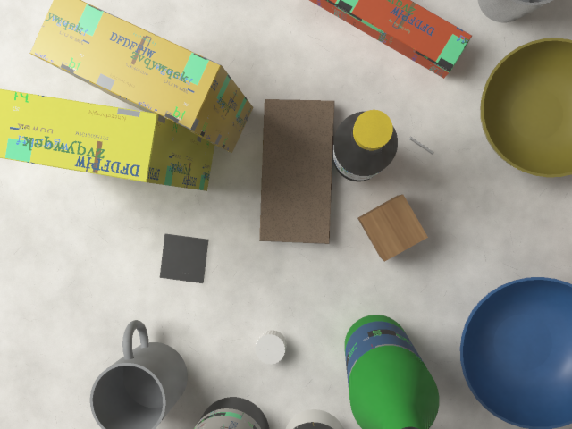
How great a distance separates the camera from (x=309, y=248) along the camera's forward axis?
2.199 ft

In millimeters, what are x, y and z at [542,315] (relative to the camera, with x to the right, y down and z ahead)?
(296, 116, 645)

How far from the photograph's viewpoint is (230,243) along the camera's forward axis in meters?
0.678

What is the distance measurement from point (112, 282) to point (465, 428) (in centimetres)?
45.8

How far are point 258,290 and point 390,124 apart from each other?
12.29 inches

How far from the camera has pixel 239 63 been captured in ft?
2.213

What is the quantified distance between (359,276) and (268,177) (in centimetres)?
16.0

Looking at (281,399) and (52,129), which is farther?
(281,399)

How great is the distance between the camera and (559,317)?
64.0cm

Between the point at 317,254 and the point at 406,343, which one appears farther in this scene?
the point at 317,254

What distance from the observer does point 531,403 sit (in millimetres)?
631

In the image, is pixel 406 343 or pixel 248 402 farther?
pixel 248 402

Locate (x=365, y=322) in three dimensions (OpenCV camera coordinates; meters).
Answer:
(0.091, 0.122, 0.635)

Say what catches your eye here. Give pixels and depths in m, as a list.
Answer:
- bottle [364,150]: 0.463 m
- bowl [532,108]: 0.644 m
- block [392,227]: 0.609 m

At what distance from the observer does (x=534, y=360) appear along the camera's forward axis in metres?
0.647

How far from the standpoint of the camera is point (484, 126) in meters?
0.605

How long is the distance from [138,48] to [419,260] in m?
0.390

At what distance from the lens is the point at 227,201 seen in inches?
26.67
